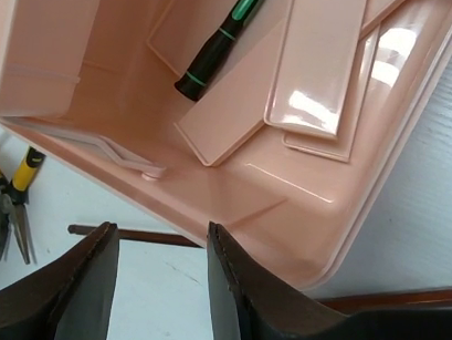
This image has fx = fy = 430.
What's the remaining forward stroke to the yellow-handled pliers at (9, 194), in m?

0.163 m or so.

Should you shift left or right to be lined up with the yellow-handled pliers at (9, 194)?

I'm going with left.

